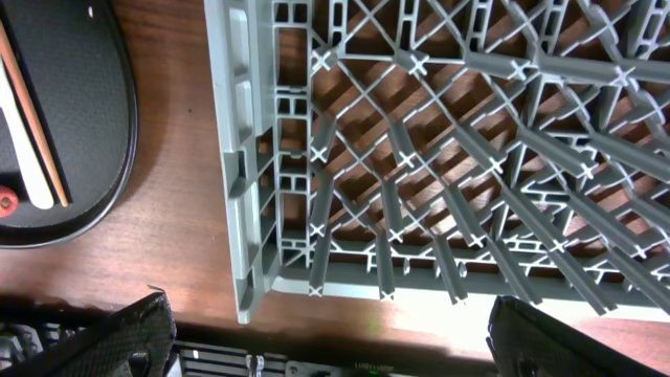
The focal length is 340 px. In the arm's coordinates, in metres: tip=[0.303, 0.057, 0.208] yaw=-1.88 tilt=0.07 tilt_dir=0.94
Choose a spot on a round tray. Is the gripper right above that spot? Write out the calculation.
Round tray: pixel (66, 38)
Where the gripper would land: (349, 129)
Offset right in the image ~ -0.236 m
Offset up in the image ~ 0.074 m
Image right, in the arm's axes = (cos(yaw), sin(yaw)) = (cos(-1.88), sin(-1.88)) = (-0.304, -0.953)
Image up, in the arm's axes = (-sin(yaw), cos(yaw)) = (0.953, -0.304)
Move = offset right * image right + offset up * image up = -0.236 * (-0.304, -0.953) + 0.074 * (0.953, -0.304) = (0.142, 0.202) m
Goal = tip + move = (0.303, 0.057) + (0.142, 0.202) = (0.445, 0.259) m
Distance to move = sqrt(0.142**2 + 0.202**2) = 0.247 m
Lined up (within 0.02 m)? 0.247 >= 0.02, so no
